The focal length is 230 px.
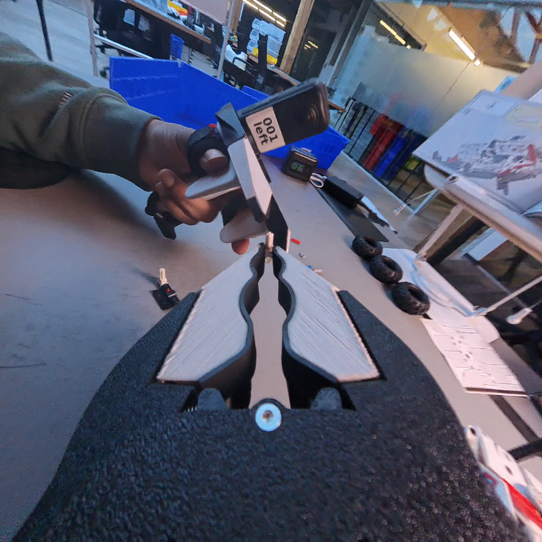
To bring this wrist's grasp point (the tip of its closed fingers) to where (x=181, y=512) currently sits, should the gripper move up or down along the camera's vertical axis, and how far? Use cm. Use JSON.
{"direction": "down", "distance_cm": 5.6}

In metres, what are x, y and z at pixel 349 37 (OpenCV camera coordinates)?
(1.715, -5.064, 4.941)

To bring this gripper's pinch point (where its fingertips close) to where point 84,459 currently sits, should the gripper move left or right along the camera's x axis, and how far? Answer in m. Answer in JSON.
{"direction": "left", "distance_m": 0.040}

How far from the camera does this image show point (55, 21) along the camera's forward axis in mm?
3138

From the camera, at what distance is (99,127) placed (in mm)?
225

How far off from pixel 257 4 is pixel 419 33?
3236mm

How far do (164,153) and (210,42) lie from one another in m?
3.007

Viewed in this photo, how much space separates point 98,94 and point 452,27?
18.651 ft

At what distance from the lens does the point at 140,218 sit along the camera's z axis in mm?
271

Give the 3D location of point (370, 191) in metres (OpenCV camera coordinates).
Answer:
(1.601, -1.270, 3.648)

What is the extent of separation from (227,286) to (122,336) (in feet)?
0.422

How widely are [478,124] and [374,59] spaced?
592.1 cm

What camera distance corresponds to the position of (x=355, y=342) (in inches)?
2.93

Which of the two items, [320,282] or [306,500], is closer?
[306,500]

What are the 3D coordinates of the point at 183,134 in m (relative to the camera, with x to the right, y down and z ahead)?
(-0.082, -0.128, 0.213)

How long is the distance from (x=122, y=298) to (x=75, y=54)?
13.439 feet

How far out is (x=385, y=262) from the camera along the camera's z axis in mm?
396

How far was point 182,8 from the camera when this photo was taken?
238.7 centimetres

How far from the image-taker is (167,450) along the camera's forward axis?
1.83 inches

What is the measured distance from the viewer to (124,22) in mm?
2195

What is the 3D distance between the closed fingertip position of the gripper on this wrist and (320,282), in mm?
59

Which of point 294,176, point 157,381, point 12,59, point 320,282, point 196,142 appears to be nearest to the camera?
point 157,381

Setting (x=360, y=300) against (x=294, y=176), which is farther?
(x=294, y=176)

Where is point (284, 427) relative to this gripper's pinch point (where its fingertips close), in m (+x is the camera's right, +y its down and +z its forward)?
(0.003, 0.049, -0.102)

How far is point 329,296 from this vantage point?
9.4 centimetres

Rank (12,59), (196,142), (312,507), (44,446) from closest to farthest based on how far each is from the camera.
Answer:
(312,507) < (44,446) < (196,142) < (12,59)

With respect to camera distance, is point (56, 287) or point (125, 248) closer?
point (56, 287)
